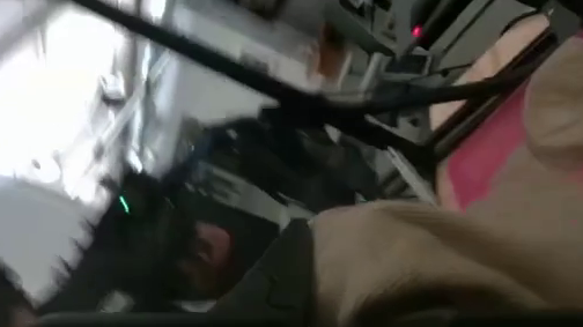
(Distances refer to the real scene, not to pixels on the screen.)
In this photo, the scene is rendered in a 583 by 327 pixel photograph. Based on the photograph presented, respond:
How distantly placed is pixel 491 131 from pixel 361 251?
1.960ft

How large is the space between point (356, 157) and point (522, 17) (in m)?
1.42

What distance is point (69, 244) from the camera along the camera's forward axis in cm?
215.8

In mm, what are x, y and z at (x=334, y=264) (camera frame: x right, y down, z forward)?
(9, 22, 81)

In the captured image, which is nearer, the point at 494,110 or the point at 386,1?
the point at 494,110

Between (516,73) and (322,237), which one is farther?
(516,73)

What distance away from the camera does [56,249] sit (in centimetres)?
212.4

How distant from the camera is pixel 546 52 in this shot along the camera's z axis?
61.0cm

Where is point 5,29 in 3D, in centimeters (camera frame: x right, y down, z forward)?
(-204.2, -95.8, 260.1)

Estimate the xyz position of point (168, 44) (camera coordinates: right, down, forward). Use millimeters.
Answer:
(-221, -213, 668)

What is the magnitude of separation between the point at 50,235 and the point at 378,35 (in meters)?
2.31

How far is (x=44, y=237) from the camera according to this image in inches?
85.82

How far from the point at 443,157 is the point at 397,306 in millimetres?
767

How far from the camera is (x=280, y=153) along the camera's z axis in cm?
205.8

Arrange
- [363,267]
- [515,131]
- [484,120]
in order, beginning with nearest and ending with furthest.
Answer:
[363,267], [515,131], [484,120]

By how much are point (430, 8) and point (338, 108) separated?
46.0 cm

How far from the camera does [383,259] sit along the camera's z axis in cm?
7.6

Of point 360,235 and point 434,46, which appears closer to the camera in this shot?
point 360,235

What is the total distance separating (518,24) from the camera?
2.384 feet

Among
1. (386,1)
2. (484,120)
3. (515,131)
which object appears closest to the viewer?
(515,131)

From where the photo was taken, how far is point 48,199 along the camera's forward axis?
2452 millimetres

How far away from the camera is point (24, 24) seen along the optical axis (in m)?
2.72

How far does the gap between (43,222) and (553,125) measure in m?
2.65
